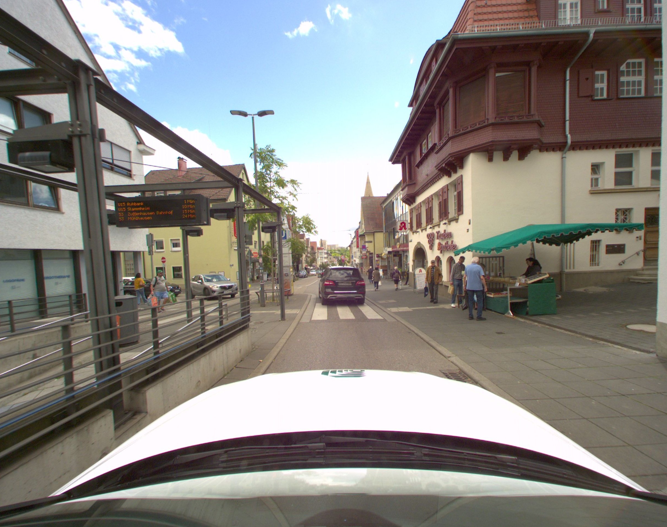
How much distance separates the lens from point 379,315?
29.2 feet

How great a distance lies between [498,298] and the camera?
793cm

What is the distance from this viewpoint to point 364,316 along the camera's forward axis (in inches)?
344

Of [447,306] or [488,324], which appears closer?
[488,324]

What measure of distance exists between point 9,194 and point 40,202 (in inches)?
94.7

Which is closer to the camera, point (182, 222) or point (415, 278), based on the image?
point (182, 222)

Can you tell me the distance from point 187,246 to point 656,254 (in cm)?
3079

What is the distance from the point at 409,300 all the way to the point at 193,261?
23.6 m

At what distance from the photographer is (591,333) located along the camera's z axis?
5.33 meters

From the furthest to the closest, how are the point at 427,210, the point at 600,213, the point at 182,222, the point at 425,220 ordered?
the point at 425,220
the point at 427,210
the point at 600,213
the point at 182,222

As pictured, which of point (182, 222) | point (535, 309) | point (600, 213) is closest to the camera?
point (182, 222)

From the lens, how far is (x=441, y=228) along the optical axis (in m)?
12.8

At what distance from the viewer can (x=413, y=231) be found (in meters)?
17.7

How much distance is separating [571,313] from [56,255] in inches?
725

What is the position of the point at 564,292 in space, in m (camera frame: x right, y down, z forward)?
(8.44, 1.03, 9.50)

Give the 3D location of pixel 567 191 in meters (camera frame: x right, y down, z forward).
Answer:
(8.61, -2.63, 9.63)

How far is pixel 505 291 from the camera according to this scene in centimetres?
975

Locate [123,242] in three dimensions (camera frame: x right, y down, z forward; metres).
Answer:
(-10.94, -1.05, 14.16)

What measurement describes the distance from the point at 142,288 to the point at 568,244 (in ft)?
65.2

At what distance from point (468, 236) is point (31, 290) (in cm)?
1681

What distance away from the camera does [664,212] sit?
387 centimetres

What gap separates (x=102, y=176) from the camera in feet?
7.33

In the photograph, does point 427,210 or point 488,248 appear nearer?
point 488,248
